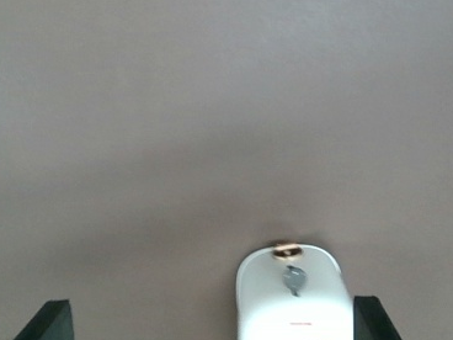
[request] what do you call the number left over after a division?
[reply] the remainder
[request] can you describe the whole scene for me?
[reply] most of the view is a plain, slightly blurry grey-brown surface with soft shadows on it. near the bottom there's a shiny white rounded object with a small coppery piece and a small grey piece on it. dark gripper fingers poke in at the two bottom corners.
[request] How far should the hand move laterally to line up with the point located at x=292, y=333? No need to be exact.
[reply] Close to 60 mm right.
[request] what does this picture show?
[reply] it shows a smooth white object with rounded corners against a plain grey-brown surface, with dark gripper fingers at the bottom edge.
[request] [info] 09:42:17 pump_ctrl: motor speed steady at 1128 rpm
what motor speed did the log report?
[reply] the log reported a motor speed of 1128 rpm.
